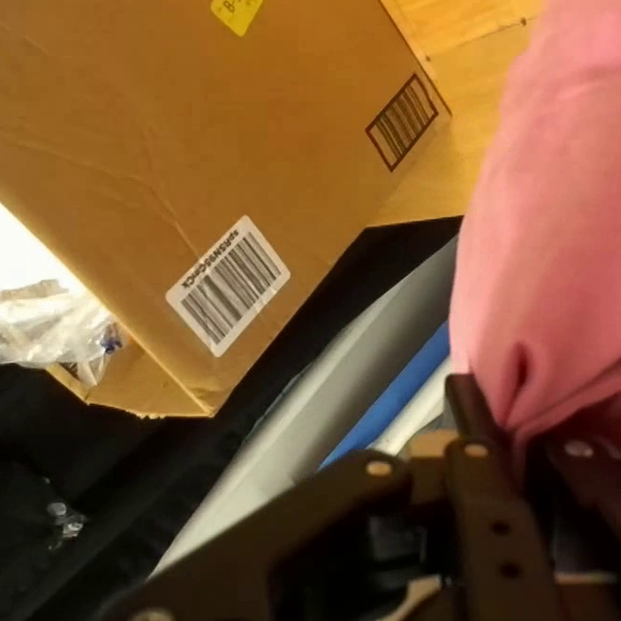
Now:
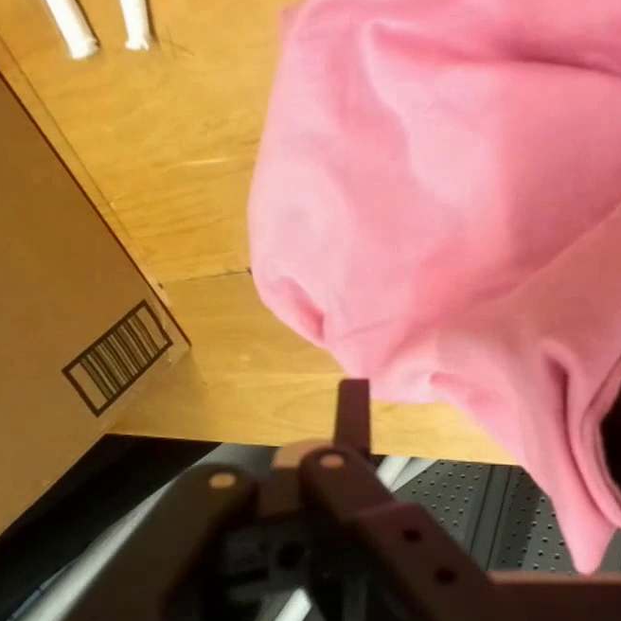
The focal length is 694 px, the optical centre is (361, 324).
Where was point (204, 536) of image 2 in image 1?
on the gripper
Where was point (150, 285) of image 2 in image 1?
[417, 60]
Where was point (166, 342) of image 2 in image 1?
[433, 112]
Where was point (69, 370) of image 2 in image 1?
[370, 130]
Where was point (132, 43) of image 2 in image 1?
out of view
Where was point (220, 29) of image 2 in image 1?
out of view
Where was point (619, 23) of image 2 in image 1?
out of view
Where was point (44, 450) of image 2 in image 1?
[359, 196]
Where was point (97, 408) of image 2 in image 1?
[391, 165]
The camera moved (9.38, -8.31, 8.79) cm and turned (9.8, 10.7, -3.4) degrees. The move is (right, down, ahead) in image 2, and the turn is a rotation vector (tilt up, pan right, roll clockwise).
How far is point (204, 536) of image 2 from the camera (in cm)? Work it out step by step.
In image 1: it moves with the camera, so can't triangulate
Depth by eye ≈ 10.1 cm
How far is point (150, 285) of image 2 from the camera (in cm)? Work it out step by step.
In image 1: (417, 60)
Lens distortion: small
With the camera's turn undone = (417, 60) rotated by (-9.8, -10.7, 3.4) degrees = (299, 189)
Parallax in x = 299 - 150 = 149 px
Pixels from centre = 299 - 361 = -62 px
Depth = (focal length × move right - pixels from centre × move ahead) / parallax = (694 × 9.38 - (-62) × 8.79) / 149 = (6509.72 - (-544.98)) / 149 = 7054.7 / 149 = 47.3 cm
